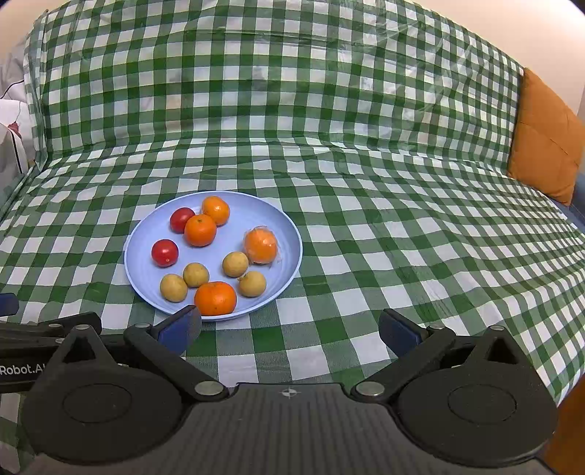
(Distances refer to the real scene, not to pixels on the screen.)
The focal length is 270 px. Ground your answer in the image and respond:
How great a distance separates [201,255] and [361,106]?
1.666 ft

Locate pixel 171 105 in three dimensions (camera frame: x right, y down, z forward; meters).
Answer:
(-0.256, -0.299, 0.490)

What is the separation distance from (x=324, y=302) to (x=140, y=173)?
383 millimetres

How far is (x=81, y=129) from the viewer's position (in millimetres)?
444

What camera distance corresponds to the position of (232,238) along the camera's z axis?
0.327 metres

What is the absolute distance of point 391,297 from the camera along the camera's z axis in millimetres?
294

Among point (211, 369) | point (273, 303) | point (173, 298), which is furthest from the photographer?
point (273, 303)

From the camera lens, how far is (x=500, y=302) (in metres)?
0.282

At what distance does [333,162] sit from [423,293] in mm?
311

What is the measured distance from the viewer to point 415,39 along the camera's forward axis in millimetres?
493

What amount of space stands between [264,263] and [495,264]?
1.251 feet

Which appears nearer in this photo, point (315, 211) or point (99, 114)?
point (315, 211)

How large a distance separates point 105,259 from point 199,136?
36.5cm

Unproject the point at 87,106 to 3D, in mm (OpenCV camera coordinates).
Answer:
(-452, -309, 424)

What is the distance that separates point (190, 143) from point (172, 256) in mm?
331

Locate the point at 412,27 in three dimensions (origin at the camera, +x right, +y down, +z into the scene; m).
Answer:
(0.308, -0.550, 0.474)

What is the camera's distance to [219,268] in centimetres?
29.3

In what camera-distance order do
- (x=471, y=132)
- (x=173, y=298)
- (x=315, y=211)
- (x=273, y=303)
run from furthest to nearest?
(x=471, y=132) → (x=315, y=211) → (x=273, y=303) → (x=173, y=298)

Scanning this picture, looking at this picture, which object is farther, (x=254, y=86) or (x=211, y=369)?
(x=254, y=86)

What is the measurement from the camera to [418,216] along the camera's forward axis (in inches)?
16.17

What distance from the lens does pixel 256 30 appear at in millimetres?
444

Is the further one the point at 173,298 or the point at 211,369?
the point at 173,298

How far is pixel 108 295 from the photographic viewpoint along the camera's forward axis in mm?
243
